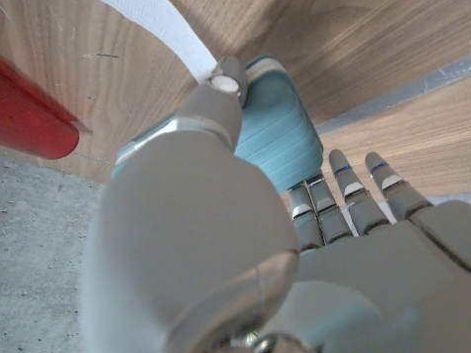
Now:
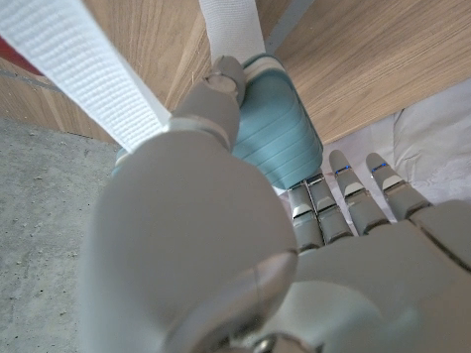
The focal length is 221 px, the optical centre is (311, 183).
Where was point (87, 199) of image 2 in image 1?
[51, 235]
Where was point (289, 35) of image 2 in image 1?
hidden
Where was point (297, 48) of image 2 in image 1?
hidden
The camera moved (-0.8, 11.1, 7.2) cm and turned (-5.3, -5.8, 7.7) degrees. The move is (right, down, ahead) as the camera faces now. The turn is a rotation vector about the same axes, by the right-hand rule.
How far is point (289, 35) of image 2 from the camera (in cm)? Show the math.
Same point in image 1: hidden, so can't triangulate
Depth by eye ≈ 28.4 cm
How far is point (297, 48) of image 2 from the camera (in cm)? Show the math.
Same point in image 1: hidden, so can't triangulate
Depth by eye ≈ 30.1 cm
